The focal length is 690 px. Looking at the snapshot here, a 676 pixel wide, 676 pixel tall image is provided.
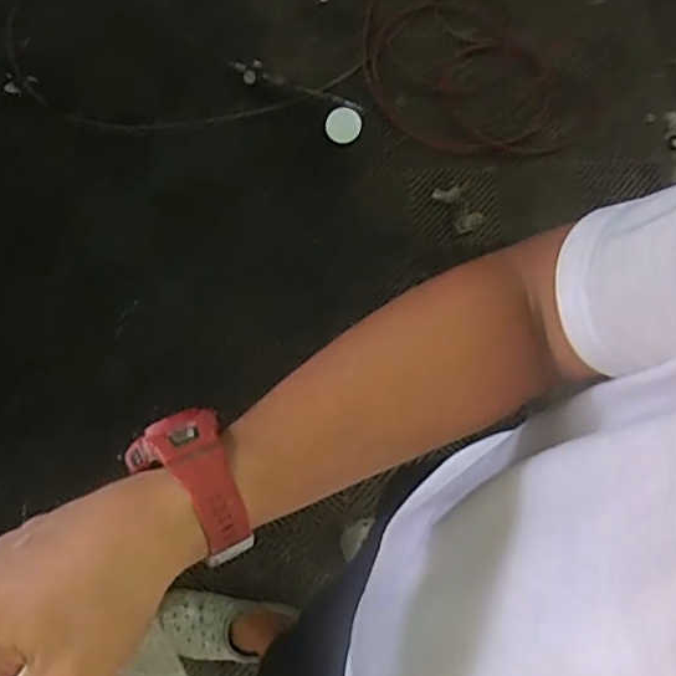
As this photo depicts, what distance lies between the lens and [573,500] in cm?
32.3

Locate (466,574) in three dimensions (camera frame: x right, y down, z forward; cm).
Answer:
(6.8, 12.7, 39.0)

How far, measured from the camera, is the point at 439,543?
43.3cm

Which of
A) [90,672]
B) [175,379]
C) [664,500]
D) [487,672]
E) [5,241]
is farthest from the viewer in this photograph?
[175,379]

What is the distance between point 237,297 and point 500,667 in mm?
1484

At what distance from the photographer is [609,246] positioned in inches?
13.13

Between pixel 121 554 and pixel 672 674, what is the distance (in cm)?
21.8

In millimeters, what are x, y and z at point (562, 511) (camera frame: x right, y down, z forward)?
(100, 78, 329)

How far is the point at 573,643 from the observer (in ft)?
0.98

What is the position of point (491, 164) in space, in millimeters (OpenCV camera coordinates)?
(340, -391, 1572)

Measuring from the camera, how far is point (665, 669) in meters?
0.25

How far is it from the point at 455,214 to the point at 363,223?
21.4 centimetres

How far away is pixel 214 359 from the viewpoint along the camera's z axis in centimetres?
180.9

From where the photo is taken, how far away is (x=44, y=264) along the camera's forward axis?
5.352ft

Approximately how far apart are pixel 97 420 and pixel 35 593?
152.7 centimetres

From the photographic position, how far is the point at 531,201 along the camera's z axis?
1654 mm

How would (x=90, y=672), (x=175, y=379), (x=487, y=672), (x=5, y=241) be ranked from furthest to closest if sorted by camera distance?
(x=175, y=379), (x=5, y=241), (x=487, y=672), (x=90, y=672)

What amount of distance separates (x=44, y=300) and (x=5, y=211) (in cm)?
22.8

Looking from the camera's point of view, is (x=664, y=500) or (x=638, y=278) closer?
(x=664, y=500)

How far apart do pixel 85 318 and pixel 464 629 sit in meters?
1.50

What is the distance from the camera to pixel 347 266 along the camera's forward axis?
1733mm

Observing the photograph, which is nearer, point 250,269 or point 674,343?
point 674,343

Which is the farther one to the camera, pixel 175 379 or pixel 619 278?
pixel 175 379
